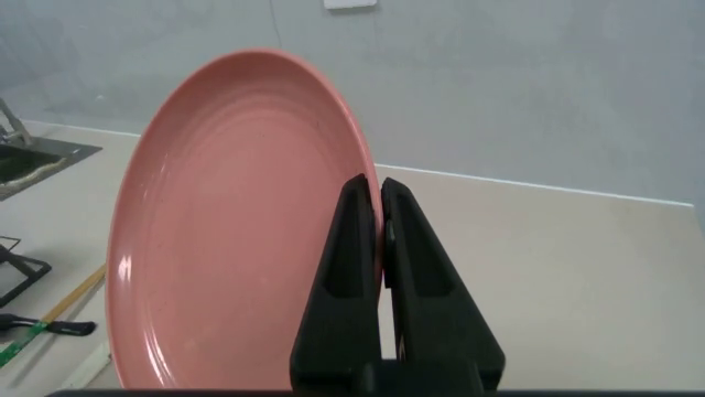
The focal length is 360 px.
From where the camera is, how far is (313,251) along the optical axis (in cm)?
14.3

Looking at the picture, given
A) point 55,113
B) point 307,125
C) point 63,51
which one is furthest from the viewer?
point 55,113

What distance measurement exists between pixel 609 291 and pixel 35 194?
1057 mm

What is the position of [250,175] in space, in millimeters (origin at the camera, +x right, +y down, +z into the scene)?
(-46, -12, 167)

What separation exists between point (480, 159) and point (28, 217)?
2.831ft

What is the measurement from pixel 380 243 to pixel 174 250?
0.13 m

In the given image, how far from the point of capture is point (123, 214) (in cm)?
19.3

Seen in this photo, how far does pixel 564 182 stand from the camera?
52.5 centimetres

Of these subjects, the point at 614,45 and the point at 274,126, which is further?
the point at 614,45

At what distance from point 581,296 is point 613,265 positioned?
2.51 inches

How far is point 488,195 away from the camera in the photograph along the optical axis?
0.53m

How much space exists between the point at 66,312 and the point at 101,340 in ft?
0.30

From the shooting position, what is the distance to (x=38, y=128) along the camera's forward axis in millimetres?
1184

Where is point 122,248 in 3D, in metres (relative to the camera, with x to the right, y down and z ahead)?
(-0.122, 0.025, 0.193)

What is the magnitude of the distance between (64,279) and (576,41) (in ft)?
2.53

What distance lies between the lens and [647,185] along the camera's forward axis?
0.48m

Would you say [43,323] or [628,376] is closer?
[628,376]

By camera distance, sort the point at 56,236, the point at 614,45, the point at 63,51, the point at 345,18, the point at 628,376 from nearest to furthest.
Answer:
the point at 628,376 < the point at 614,45 < the point at 345,18 < the point at 56,236 < the point at 63,51

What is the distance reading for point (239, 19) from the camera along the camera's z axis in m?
0.62

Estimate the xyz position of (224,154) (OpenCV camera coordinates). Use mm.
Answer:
(-61, -23, 176)

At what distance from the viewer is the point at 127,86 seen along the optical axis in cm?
88.4

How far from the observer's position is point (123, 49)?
807 mm

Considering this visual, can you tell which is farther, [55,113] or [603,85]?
[55,113]
